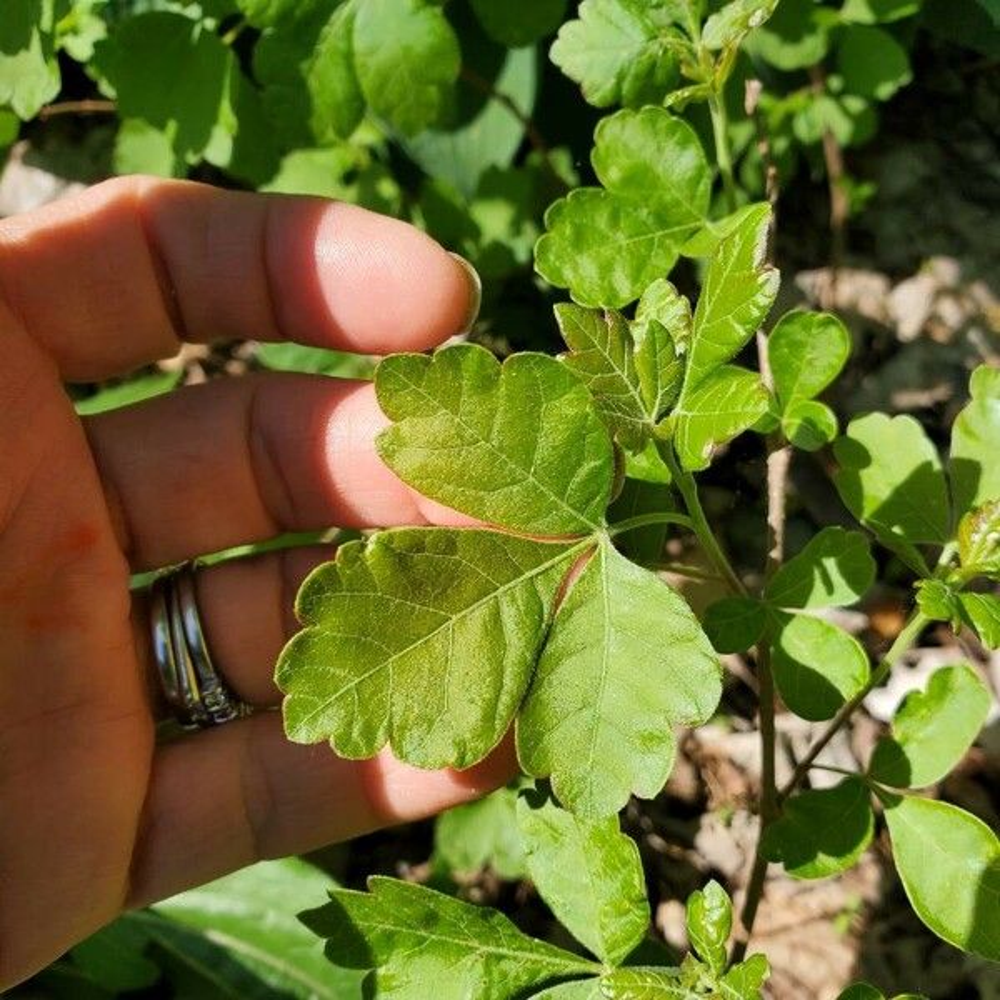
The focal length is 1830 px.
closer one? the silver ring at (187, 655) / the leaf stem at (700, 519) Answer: the leaf stem
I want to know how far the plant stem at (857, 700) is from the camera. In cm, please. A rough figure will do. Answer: around 23 centimetres
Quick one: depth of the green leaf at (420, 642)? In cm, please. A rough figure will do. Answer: around 21 centimetres
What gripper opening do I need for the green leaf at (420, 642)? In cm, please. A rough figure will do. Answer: around 3 centimetres
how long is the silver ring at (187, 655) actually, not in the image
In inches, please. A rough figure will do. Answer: around 1 inch
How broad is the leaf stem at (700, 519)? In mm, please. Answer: around 2 millimetres
